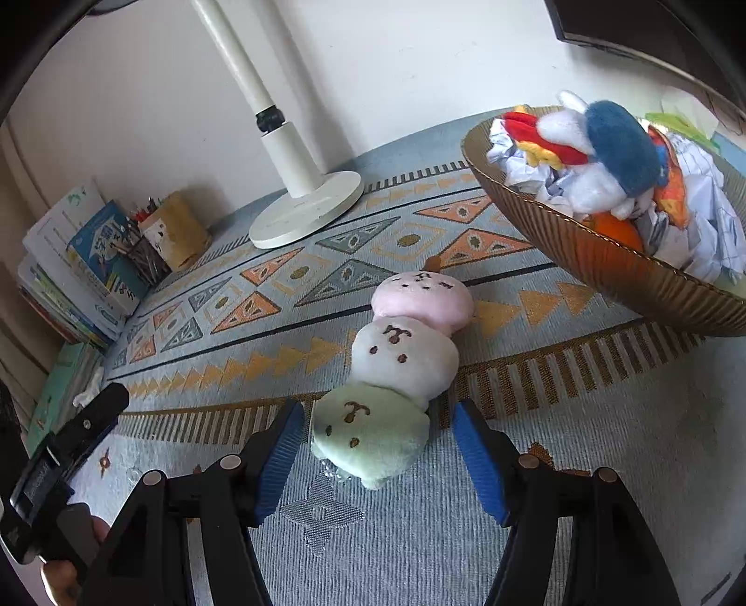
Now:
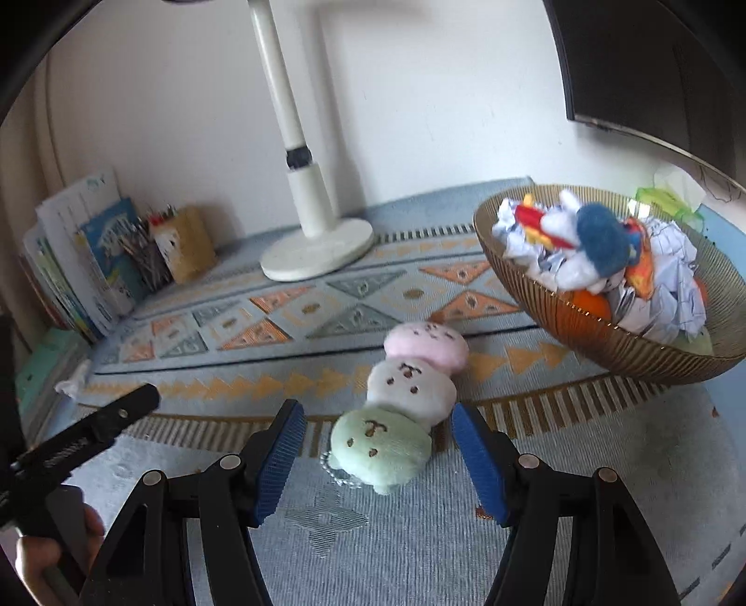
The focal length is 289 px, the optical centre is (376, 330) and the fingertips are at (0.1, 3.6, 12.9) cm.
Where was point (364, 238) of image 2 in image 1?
[352, 189]
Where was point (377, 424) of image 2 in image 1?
[358, 406]
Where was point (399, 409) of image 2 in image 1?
[386, 384]
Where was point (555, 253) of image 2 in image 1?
[564, 174]
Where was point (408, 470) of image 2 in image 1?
[397, 461]
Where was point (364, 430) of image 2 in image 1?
[343, 414]
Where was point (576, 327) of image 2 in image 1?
[603, 260]
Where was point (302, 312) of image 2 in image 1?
[291, 278]
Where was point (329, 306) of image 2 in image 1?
[318, 268]
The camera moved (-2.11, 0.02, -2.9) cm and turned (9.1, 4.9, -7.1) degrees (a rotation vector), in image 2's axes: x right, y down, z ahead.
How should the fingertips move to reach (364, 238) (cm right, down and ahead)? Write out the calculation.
Same point in image 1: (352, 189)
Lens distortion: small
Corrected for the turn = (352, 189) rotated by (-9.1, -4.9, 7.1) degrees = (343, 238)
Shift in x = 343 - 364 = -21 px
Pixels from centre = 343 - 376 = -33 px
Depth = (focal length * move right - pixels from centre * move ahead) / shift = (289 * (-2.11) - (-33) * (-2.9)) / (-21) = (-609.79 - 95.7) / (-21) = -705.49 / (-21) = 33.6 cm
Right of the camera ~ -1.5 cm
Down from the camera ~ -11.1 cm
From the fingertips = (right, down, depth) - fingertips = (-1.5, -11.1, 33.6) - (0.1, 3.6, 12.9) = (-1.6, -14.7, 20.7) cm
Is that point where the fingertips would close? no
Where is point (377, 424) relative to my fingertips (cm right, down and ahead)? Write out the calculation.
Same point in image 1: (358, 406)
Lens distortion: small
Corrected for the turn = (358, 406) rotated by (-9.1, -4.9, 7.1) degrees = (318, 454)
Shift in x = 318 - 377 = -59 px
Pixels from centre = 318 - 376 = -58 px
Depth = (focal length * move right - pixels from centre * move ahead) / shift = (289 * (-2.11) - (-58) * (-2.9)) / (-59) = (-609.79 - 168.2) / (-59) = -777.99 / (-59) = 13.2 cm
Right of the camera = (x - centre x) * depth / focal length = (377 - 376) * 13.2 / 289 = 0.0 cm
Down from the camera = (y - centre y) * depth / focal length = (424 - 330) * 13.2 / 289 = 4.3 cm
From the fingertips = (right, down, depth) - fingertips = (0.0, 4.3, 13.2) - (0.1, 3.6, 12.9) = (-0.1, 0.7, 0.3) cm
Is that point where the fingertips would close? yes
